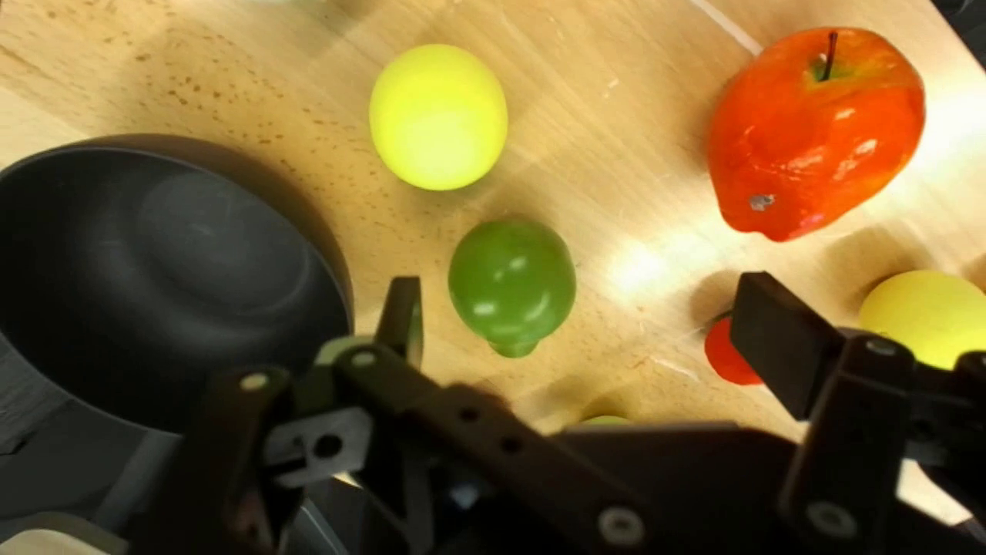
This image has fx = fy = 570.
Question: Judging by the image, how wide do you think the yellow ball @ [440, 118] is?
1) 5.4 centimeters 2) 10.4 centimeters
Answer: 1

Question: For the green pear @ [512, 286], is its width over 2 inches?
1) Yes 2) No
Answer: 1

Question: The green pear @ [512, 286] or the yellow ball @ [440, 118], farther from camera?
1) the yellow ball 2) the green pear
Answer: 2

